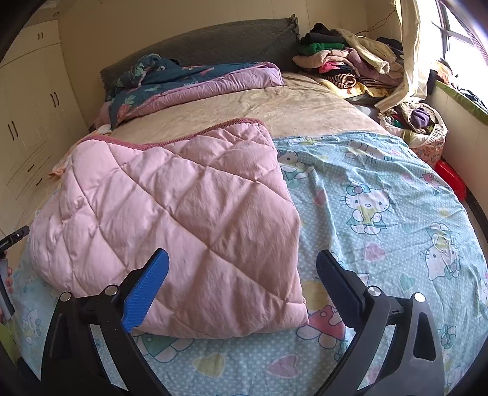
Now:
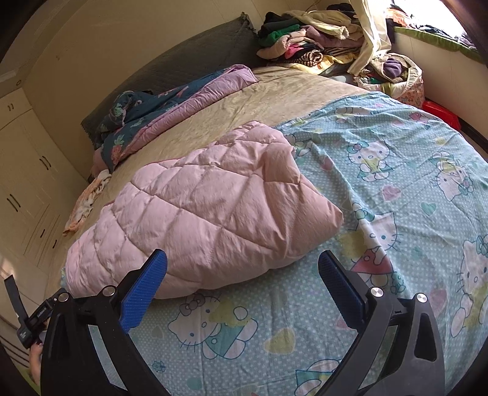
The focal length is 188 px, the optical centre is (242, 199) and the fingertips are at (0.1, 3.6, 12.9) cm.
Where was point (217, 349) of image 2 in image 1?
[150, 348]
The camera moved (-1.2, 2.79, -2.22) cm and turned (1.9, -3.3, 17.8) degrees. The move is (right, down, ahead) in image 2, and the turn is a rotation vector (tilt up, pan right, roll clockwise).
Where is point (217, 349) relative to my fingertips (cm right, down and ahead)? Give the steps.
Same point in image 1: (150, 348)
Lens distortion: too large to triangulate
Depth ≈ 17.2 cm
Right of the camera ≈ -3.1 cm
Down from the camera ≈ 18.2 cm
Offset = (right, down, depth) − fingertips = (-3.1, 18.2, 17.2) − (0.1, 3.6, 12.9) = (-3.2, 14.6, 4.3) cm
If I closed now, would that point be between the fingertips? no
